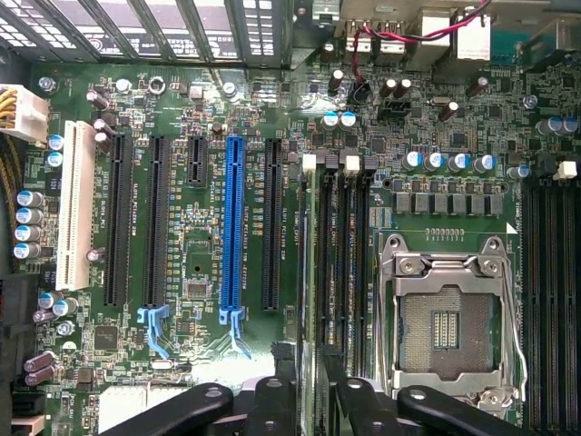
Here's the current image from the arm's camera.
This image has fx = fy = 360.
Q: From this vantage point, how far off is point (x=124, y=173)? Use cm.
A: 19.4 cm.
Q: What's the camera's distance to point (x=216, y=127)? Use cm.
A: 19.5 cm.
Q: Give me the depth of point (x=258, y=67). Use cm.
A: 20.1 cm.
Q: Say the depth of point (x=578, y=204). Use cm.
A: 19.9 cm.
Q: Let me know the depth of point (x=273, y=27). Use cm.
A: 16.3 cm.
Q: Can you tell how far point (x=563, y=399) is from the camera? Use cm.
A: 19.4 cm.
